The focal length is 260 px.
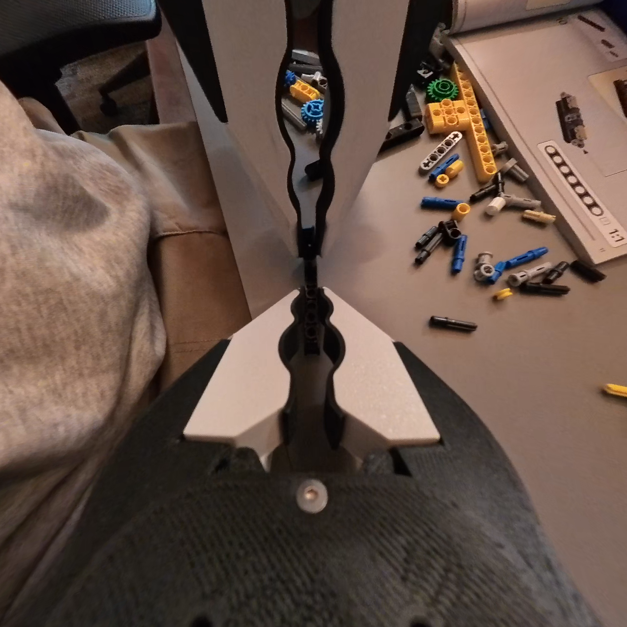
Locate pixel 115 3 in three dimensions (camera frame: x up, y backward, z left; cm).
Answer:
(28.6, -24.3, 18.3)

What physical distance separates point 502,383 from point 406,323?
0.057m

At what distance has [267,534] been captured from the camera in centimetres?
4.5

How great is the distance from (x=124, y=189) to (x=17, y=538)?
191 millimetres

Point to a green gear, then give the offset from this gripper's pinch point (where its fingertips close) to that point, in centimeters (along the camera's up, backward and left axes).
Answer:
[441,89], offset (14.3, -3.3, -9.0)

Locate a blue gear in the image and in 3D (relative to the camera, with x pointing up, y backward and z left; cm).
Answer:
(313, 112), at (14.3, -18.7, 0.0)

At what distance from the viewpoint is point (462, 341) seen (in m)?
0.145

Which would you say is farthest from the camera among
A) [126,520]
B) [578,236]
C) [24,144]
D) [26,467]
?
[578,236]

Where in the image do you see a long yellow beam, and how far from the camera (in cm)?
(475, 125), 17.6 cm

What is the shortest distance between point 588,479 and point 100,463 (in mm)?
243

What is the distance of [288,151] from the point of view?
0.344 ft

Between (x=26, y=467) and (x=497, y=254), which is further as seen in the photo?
(x=497, y=254)

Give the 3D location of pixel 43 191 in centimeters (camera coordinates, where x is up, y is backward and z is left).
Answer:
(5.8, -12.5, 12.8)

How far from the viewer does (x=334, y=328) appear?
0.334 feet

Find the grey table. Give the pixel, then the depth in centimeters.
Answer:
(508,356), 14.1 centimeters

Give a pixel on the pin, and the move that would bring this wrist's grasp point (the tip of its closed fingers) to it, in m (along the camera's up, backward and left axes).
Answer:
[308, 239], offset (0.027, 0.006, 0.003)

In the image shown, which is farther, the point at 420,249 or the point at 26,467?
the point at 420,249

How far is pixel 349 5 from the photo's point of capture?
8.2 centimetres

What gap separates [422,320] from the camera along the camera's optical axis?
0.489 feet

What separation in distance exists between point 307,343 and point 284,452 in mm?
56

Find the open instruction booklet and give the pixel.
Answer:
[559, 112]

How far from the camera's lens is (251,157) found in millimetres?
105

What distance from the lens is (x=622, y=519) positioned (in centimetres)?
11.8
